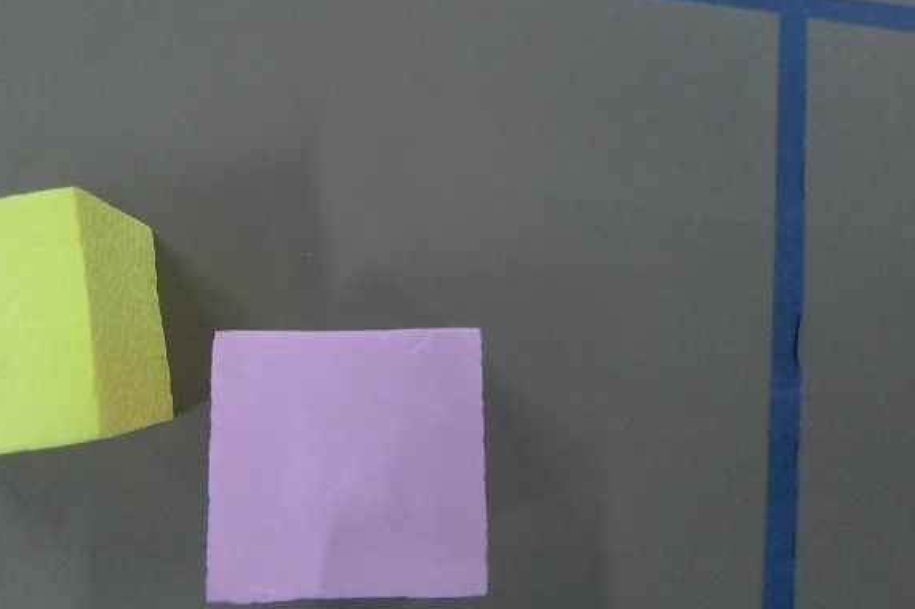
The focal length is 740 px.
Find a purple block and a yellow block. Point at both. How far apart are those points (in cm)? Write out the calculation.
Purple block: at (347, 480), depth ≈ 16.7 cm
Yellow block: at (27, 338), depth ≈ 17.2 cm
Offset across the image ≈ 8.1 cm
Depth offset = 17.2 - 16.7 = 0.5 cm
Distance = √(offset across the image² + depth offset²) = √(8.1² + 0.5²) = 8.1 cm
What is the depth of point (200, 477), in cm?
22.5
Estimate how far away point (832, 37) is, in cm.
25.7
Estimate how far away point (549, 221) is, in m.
0.242
